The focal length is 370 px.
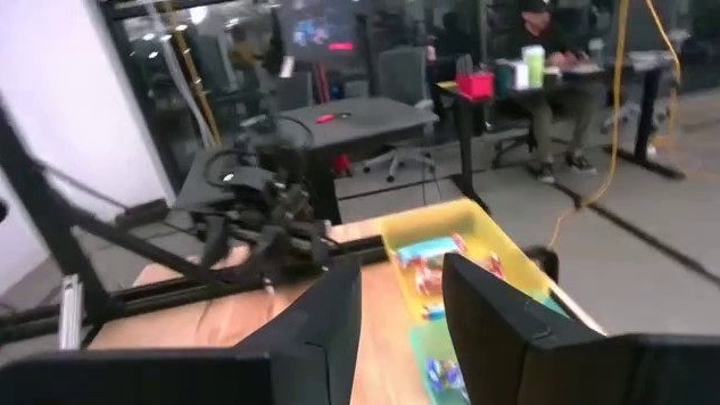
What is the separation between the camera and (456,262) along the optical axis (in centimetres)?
9.7

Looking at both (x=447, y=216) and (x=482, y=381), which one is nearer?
(x=482, y=381)

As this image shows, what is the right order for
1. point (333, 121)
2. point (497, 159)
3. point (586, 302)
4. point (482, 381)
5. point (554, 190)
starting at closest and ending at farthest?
1. point (482, 381)
2. point (333, 121)
3. point (586, 302)
4. point (554, 190)
5. point (497, 159)

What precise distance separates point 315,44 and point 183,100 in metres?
2.67

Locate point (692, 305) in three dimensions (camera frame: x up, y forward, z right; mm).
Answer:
(-399, 1405, 1287)

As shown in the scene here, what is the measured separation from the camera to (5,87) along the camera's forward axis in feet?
8.28

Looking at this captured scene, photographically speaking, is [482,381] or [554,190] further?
[554,190]

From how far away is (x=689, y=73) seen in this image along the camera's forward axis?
3594mm

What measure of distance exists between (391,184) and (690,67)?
330.6cm

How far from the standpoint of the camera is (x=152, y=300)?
2.323 ft

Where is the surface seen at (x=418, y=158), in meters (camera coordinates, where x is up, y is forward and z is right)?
(0.388, 3.292, 0.513)

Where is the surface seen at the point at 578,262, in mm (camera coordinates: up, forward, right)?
(-286, 1752, 1045)

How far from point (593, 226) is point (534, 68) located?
0.96 metres

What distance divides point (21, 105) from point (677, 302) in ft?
12.94

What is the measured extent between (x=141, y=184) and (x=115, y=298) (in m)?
3.04

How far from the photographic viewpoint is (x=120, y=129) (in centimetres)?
311.9

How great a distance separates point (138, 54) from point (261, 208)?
3.43m

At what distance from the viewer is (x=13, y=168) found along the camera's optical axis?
0.55 metres

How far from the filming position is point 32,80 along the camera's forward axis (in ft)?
8.60

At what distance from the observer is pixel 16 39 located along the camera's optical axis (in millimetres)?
2528

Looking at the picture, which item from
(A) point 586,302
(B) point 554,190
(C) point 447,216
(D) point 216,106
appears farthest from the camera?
(D) point 216,106

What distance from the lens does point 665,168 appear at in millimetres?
2476

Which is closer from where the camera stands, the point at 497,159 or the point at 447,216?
the point at 447,216
